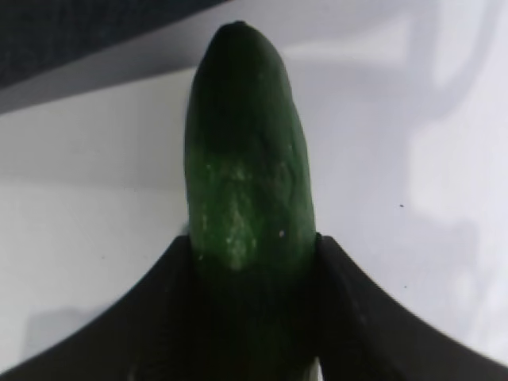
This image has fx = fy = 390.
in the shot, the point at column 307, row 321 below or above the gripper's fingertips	Below.
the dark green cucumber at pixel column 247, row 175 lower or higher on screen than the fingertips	Higher.
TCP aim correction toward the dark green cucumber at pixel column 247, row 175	Left by 0.00 meters / up by 0.04 meters.
